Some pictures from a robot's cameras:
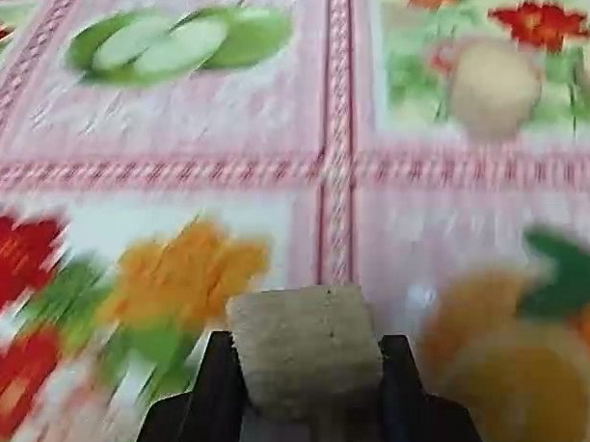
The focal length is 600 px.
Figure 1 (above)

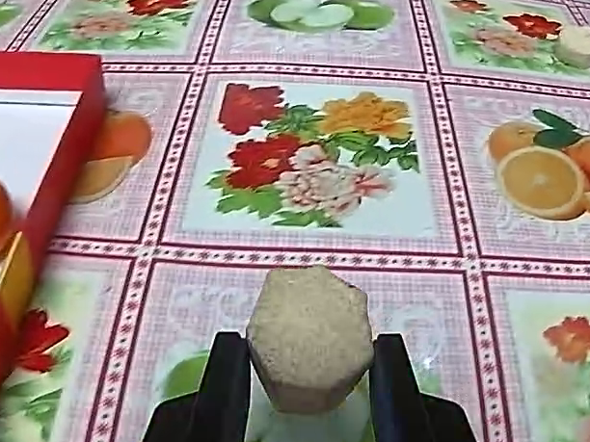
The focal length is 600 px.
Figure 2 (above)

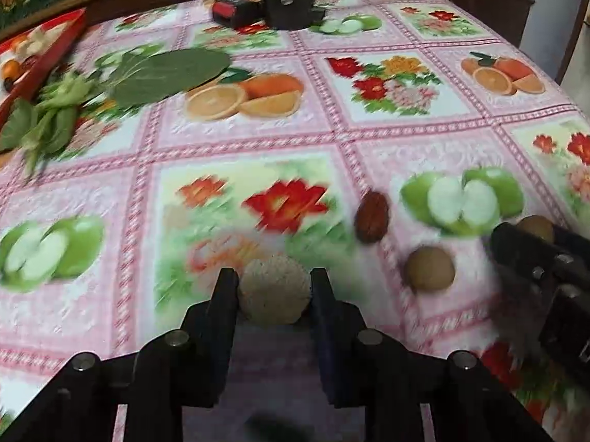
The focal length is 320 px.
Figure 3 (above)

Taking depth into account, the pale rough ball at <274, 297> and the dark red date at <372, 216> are 5.8cm apart.
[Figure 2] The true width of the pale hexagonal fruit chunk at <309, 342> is 2.5cm.
